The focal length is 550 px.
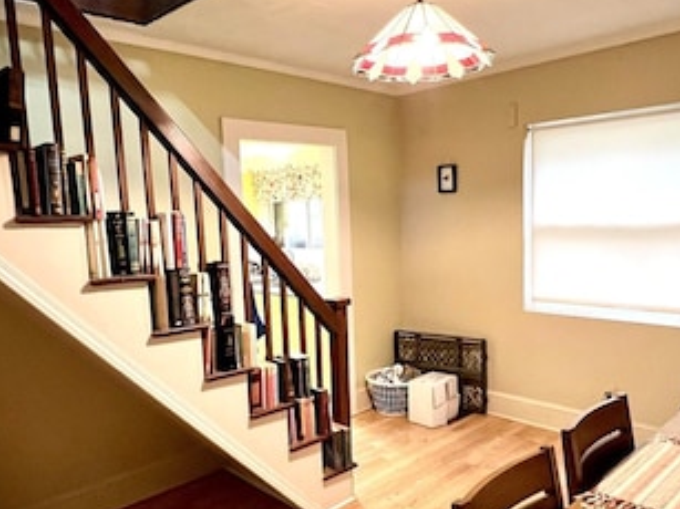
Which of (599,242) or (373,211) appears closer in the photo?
(599,242)

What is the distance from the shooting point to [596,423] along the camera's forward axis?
1.49 meters

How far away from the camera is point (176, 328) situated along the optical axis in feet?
6.72

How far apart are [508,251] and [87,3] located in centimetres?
265

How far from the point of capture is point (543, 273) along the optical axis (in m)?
3.45

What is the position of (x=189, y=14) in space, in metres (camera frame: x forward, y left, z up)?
(2.57, 0.67, 1.05)

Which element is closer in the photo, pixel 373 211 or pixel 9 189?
pixel 9 189

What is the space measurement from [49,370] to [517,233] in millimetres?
2742

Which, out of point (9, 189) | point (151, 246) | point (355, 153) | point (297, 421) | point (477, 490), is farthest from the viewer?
point (355, 153)

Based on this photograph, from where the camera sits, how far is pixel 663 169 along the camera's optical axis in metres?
2.96

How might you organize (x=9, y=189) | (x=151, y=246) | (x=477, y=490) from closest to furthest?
(x=477, y=490), (x=9, y=189), (x=151, y=246)

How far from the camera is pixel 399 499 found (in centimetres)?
261

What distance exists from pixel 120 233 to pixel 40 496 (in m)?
1.41

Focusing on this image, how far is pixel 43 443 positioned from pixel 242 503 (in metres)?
0.98

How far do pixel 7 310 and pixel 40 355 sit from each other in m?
0.24

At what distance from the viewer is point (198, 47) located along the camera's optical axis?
9.81ft

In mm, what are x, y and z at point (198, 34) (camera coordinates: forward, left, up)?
(2827, 697, 1064)

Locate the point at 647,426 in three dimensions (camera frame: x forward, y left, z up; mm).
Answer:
(2991, -1737, -984)

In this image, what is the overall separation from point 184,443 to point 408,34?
2.36 metres

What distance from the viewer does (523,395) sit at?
3.54m

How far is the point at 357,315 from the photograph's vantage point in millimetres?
3885

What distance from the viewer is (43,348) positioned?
2.48 meters
